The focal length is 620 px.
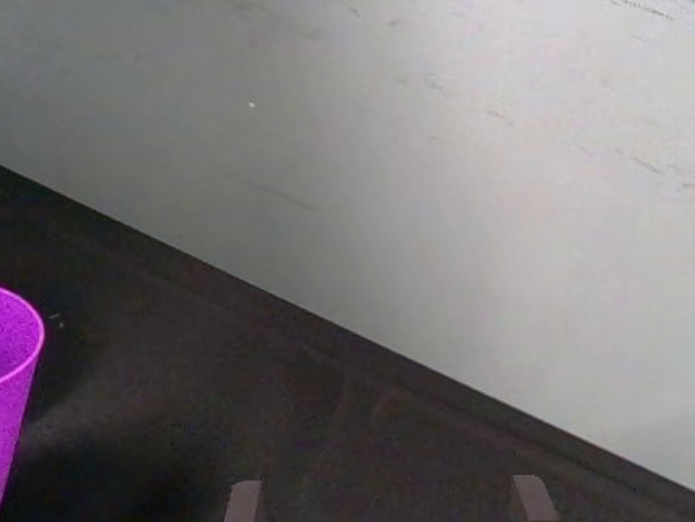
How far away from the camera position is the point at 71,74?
787 mm

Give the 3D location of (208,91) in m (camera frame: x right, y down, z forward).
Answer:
(-0.166, -0.202, 0.736)

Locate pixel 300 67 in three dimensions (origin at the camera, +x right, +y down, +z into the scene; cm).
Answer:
(-5.2, -21.6, 69.2)

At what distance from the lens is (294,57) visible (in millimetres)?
690

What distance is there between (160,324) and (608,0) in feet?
1.643

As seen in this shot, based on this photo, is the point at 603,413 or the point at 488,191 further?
the point at 603,413

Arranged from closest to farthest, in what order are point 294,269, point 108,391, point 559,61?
1. point 108,391
2. point 559,61
3. point 294,269

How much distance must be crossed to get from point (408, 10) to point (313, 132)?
6.62 inches

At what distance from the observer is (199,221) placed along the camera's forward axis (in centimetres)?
80.3

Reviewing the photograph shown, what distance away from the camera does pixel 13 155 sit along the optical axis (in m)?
0.863

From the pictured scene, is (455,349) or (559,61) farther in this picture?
(455,349)

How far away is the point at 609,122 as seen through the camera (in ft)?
2.021

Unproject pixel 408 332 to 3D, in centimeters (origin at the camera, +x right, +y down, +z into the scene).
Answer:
(7.6, 8.9, 76.9)

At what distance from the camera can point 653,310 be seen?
0.669 meters

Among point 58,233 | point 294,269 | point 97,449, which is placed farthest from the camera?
point 294,269

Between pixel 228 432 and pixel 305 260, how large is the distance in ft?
1.521

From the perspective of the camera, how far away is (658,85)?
591 millimetres

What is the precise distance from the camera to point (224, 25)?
0.703 meters

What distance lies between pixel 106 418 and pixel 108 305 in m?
0.094

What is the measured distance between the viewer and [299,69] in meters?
0.693

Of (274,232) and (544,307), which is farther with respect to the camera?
(274,232)

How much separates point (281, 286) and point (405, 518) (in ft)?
1.683

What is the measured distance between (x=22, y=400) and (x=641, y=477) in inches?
14.10
